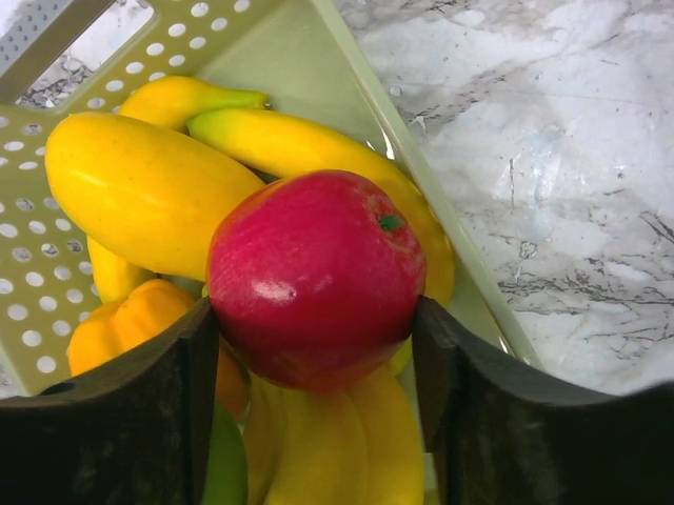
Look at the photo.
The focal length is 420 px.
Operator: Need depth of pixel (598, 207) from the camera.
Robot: Approximately 0.189 meters.
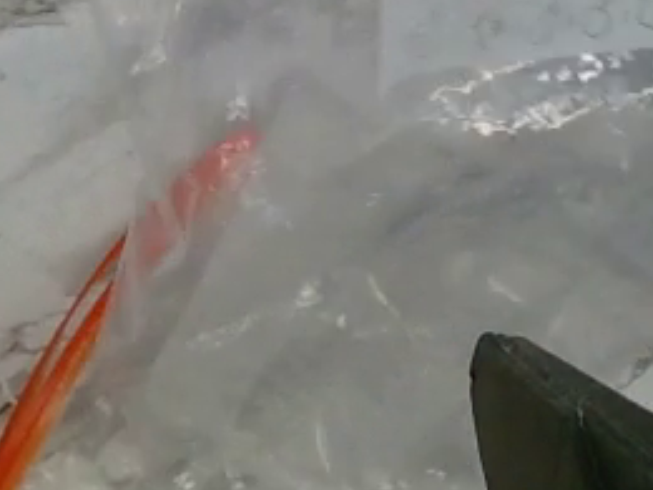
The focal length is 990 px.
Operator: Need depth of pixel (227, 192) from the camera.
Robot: Approximately 0.496 meters.
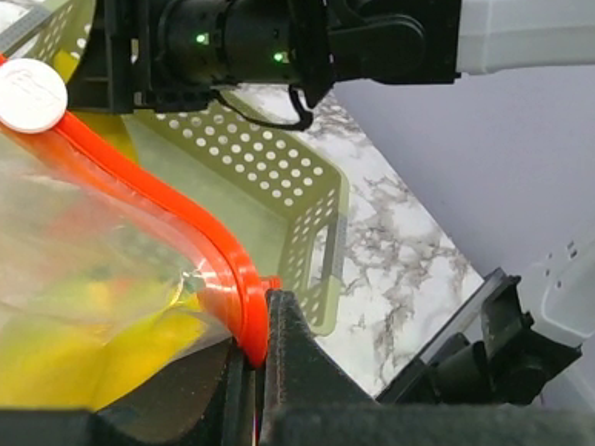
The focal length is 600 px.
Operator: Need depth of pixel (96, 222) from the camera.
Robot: Approximately 0.129 meters.
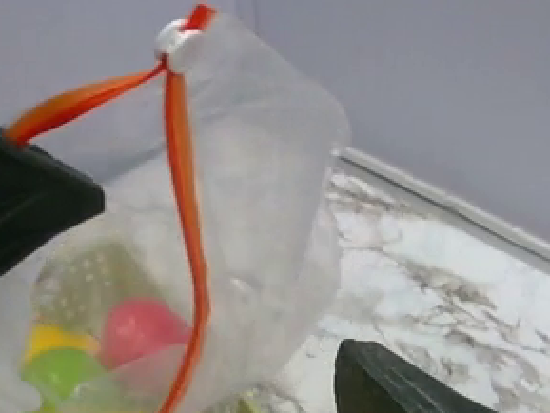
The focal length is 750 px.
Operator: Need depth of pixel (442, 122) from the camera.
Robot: Approximately 0.812 meters.
